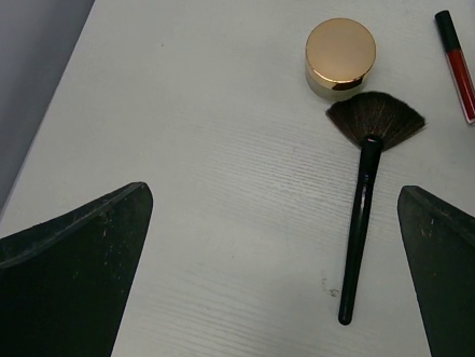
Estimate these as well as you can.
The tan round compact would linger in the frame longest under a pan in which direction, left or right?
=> Right.
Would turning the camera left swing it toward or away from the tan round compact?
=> Away from.
